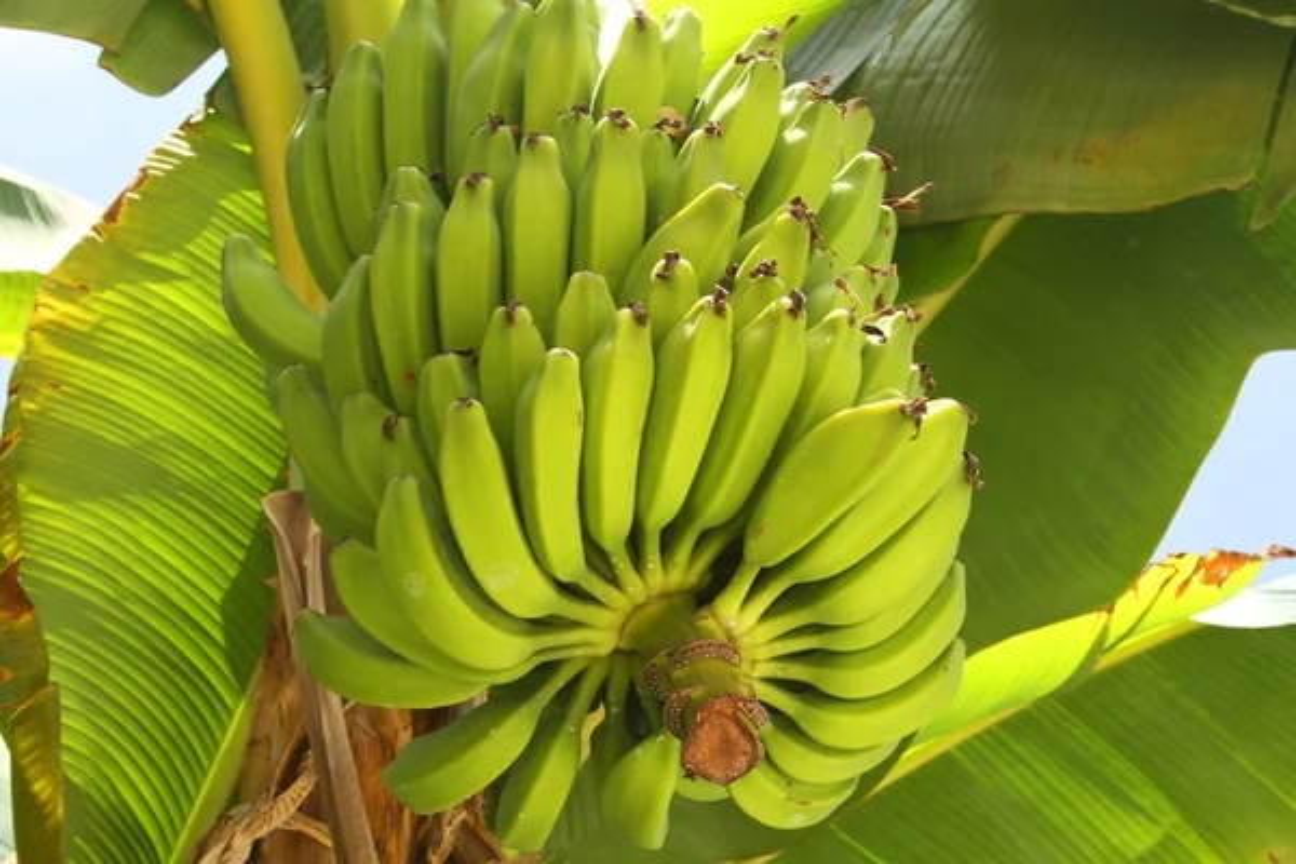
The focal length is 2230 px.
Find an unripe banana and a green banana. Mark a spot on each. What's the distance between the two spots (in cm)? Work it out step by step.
Unripe banana: at (616, 435), depth: about 112.8 cm
Green banana: at (681, 420), depth: about 113.0 cm
Difference in the image plane: about 3.4 cm
Depth difference = 113.0 - 112.8 = 0.2 cm
Straight-line distance = sqrt(difference in the image plane^2 + depth difference^2) = sqrt(3.4^2 + 0.2^2) = 3.4 cm
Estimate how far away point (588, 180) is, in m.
1.214
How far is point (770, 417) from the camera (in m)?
1.147
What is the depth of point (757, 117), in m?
1.292
